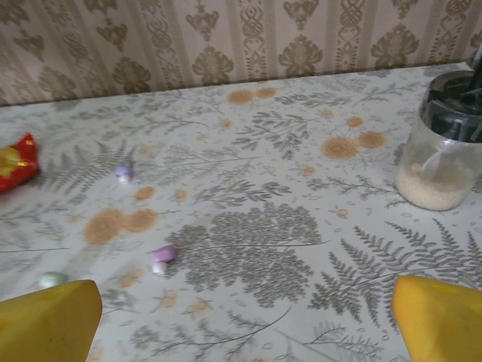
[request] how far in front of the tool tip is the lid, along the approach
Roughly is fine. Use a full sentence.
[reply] The axial distance from the jaws to the lid is 143 mm.
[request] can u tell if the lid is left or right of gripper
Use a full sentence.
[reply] Aligning the TCP with the lid requires a shift to the right.
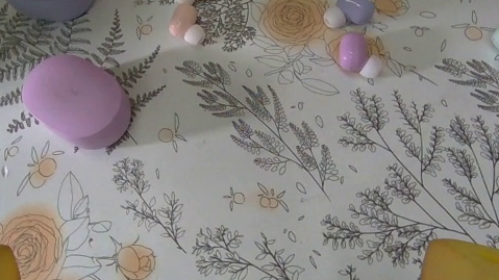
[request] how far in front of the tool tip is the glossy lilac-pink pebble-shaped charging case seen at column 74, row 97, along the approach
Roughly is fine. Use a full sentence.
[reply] The axial distance from the jaws to the glossy lilac-pink pebble-shaped charging case seen at column 74, row 97 is 120 mm.
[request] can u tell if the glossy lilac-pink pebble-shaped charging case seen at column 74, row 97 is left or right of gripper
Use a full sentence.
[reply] Aligning the TCP with the glossy lilac-pink pebble-shaped charging case seen at column 74, row 97 requires a shift to the left.
